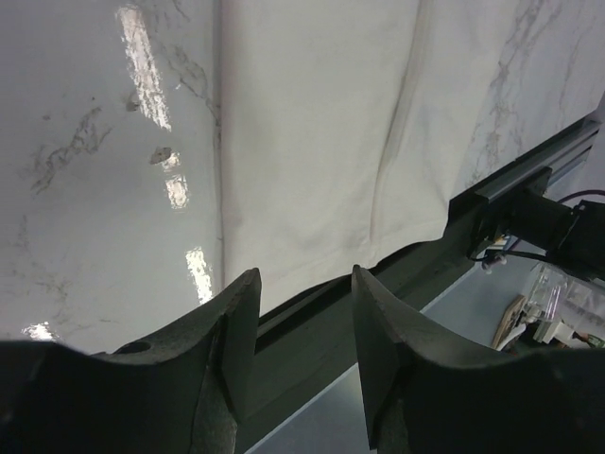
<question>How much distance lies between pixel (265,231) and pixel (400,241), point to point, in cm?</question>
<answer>16.3 centimeters</answer>
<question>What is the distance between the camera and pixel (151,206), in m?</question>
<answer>0.176 meters</answer>
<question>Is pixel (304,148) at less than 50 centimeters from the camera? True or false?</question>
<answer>true</answer>
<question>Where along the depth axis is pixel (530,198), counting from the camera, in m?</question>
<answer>0.485 meters</answer>
